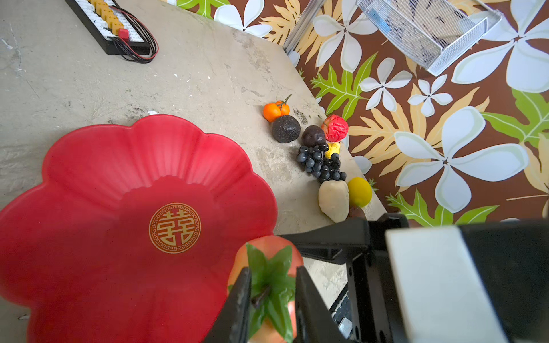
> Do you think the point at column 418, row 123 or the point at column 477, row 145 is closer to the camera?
The point at column 477, row 145.
